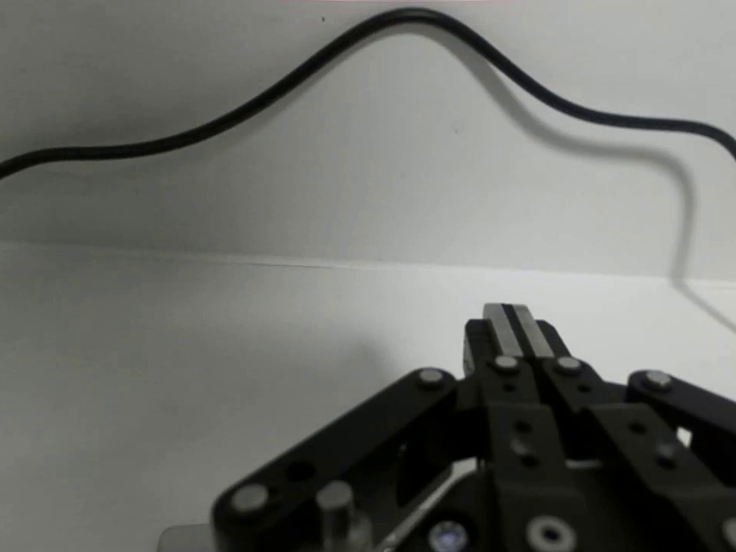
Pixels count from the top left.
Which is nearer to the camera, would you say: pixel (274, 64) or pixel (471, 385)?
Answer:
Pixel (471, 385).
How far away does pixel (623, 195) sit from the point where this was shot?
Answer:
About 33.9 centimeters.
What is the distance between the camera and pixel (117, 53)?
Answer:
About 24.8 centimeters.
